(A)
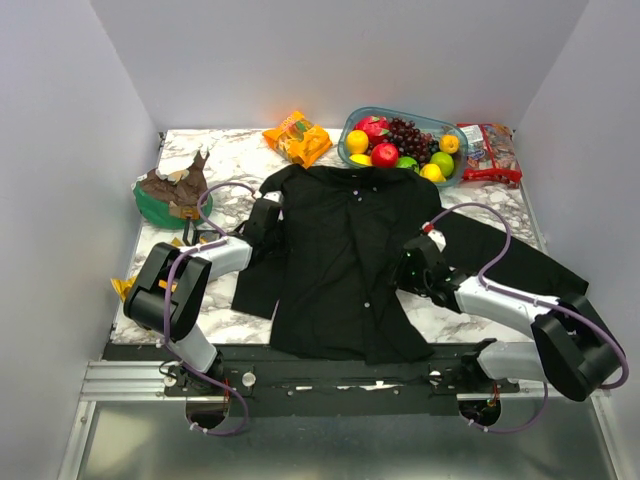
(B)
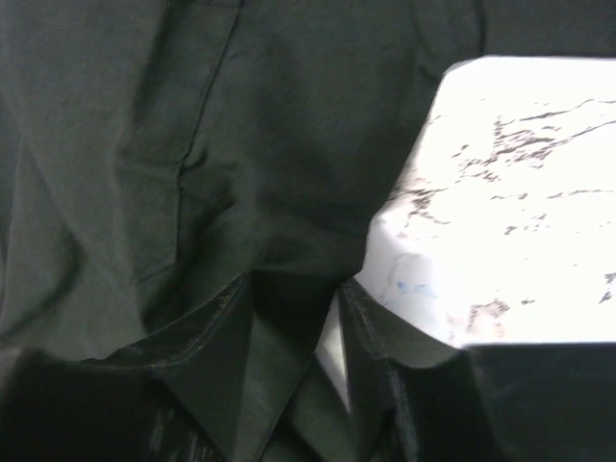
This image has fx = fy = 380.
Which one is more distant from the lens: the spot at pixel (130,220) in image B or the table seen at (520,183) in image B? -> The spot at pixel (130,220) in image B.
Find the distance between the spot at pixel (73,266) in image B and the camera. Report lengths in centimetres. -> 22 centimetres.
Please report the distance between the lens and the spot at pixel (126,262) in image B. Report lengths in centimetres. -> 17 centimetres.
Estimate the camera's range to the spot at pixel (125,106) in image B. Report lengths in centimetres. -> 18 centimetres.
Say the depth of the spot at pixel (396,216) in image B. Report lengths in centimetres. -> 14 centimetres.
